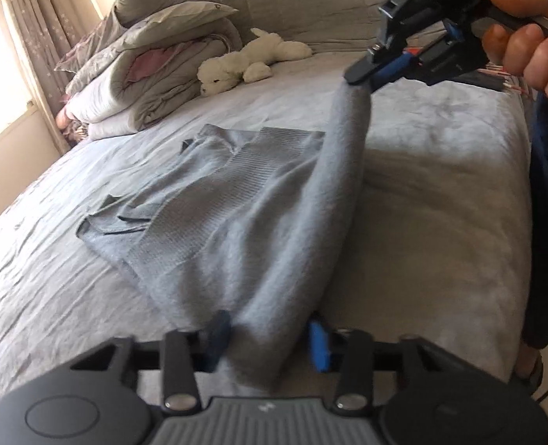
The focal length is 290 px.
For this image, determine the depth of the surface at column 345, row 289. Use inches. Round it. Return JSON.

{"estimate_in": 7}

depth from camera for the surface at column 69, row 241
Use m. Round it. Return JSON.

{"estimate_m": 0.37}

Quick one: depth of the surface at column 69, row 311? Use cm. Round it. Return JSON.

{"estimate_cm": 24}

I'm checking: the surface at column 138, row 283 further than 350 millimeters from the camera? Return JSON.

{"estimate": false}

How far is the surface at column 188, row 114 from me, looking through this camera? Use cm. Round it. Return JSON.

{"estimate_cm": 67}

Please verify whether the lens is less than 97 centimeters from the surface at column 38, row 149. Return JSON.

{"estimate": false}

